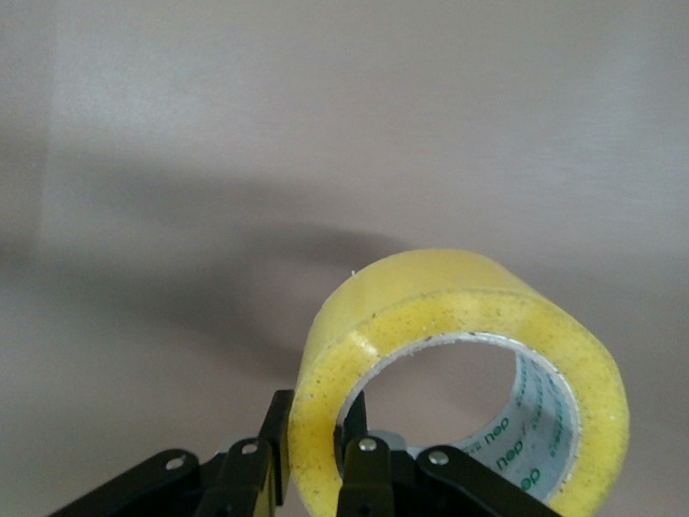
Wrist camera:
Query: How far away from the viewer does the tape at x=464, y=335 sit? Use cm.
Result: around 12.0 centimetres
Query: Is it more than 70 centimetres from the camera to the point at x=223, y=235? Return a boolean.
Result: false
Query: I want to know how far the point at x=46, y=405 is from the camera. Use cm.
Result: around 33.6 centimetres
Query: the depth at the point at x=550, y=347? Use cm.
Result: around 12.2 centimetres
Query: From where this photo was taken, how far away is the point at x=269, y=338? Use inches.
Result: around 11.9 inches
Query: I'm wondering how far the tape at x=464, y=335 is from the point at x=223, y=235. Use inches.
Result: around 8.5 inches
